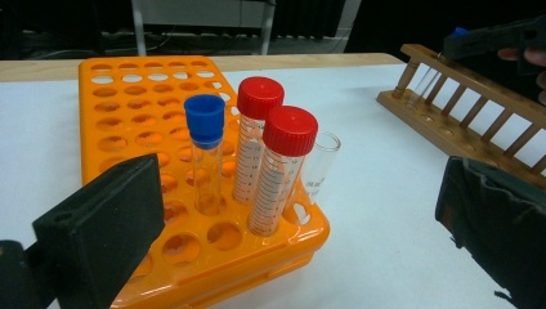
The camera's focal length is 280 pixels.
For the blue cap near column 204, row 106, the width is 0.014 meters.
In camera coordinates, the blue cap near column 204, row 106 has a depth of 0.115 meters.
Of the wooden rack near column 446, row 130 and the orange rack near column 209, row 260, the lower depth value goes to the orange rack.
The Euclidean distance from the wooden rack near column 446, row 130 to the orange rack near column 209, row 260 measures 0.347 meters.
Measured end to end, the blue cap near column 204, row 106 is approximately 0.023 meters.
